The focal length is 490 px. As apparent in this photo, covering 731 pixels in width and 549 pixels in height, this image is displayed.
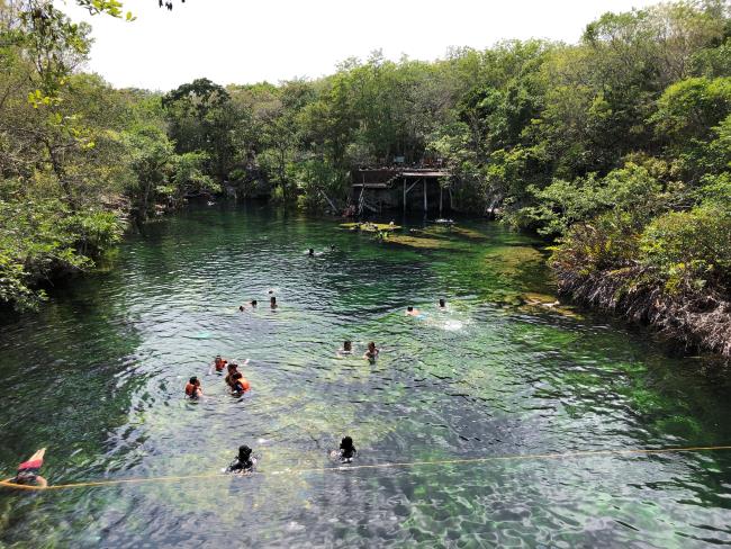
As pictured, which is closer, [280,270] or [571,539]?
[571,539]

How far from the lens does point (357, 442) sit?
50.7ft

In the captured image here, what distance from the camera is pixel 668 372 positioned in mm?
19812

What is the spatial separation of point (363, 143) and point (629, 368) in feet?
194

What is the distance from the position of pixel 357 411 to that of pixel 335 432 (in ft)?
4.99

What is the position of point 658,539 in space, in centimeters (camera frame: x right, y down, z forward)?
(694, 627, 1151)

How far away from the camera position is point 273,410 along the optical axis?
1748 cm

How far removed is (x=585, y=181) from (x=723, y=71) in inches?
620

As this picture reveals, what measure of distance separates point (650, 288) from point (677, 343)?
3575 millimetres

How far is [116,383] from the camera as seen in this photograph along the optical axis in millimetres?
19531

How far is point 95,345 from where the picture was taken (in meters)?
23.1

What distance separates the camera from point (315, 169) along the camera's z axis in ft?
237

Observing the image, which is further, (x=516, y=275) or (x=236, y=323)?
(x=516, y=275)

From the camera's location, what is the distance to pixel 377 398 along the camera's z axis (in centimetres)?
1817

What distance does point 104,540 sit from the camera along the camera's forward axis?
38.1ft

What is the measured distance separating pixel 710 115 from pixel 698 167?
533 centimetres

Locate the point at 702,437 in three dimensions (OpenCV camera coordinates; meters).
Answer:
(10.73, 5.18, 15.48)

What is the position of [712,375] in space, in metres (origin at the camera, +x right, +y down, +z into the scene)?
(13.81, 4.01, 19.34)

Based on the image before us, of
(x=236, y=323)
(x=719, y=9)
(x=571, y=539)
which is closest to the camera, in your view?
(x=571, y=539)

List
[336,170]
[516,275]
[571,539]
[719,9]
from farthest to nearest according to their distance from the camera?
[336,170]
[719,9]
[516,275]
[571,539]

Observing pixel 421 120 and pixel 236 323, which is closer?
pixel 236 323

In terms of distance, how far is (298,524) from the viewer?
12094 millimetres

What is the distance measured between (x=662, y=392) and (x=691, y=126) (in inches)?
1050
